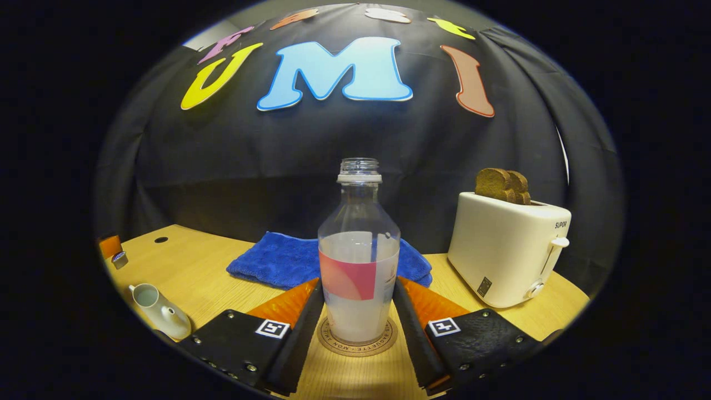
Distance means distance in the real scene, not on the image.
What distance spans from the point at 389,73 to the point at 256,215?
1.649 ft

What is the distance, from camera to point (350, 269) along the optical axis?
0.096 m

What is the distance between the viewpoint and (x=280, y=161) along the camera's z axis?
13.55 inches

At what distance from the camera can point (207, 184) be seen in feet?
1.188

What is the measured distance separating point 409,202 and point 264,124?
383 millimetres

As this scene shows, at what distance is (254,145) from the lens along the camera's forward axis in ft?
1.102

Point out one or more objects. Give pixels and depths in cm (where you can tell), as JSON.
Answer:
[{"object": "water bottle", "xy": [359, 261]}, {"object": "round coaster", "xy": [358, 349]}, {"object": "teapot", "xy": [158, 308]}, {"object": "white toaster", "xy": [509, 250]}, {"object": "blue towel", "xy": [289, 261], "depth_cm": 27.4}]

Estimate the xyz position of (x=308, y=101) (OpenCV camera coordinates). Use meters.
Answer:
(-0.104, -0.255, 0.313)

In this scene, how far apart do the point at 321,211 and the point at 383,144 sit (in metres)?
0.203

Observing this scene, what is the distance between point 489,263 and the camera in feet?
0.583

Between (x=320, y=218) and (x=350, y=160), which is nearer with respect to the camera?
(x=350, y=160)

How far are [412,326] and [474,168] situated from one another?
0.407m

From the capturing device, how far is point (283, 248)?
1.035 feet

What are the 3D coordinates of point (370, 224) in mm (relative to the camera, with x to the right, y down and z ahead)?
(9, 14, 102)

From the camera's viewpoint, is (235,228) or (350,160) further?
(235,228)

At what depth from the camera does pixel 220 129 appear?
32.4 cm

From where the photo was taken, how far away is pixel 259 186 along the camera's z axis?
0.359 metres

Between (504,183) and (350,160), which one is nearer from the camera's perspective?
(350,160)
